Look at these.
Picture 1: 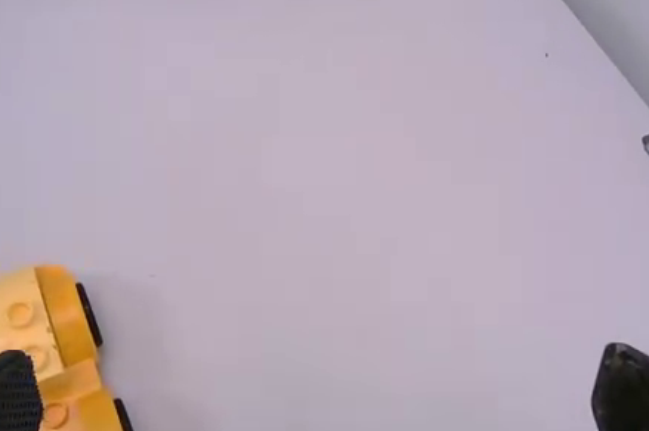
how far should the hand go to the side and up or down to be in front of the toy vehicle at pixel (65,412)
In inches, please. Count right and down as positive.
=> -3.4, 3.5
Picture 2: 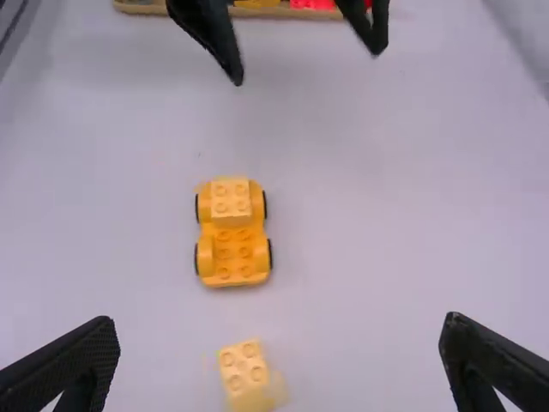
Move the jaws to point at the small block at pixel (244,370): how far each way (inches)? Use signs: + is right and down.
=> -0.9, 5.0
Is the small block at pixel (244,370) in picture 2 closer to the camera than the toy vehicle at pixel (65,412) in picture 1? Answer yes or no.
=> no
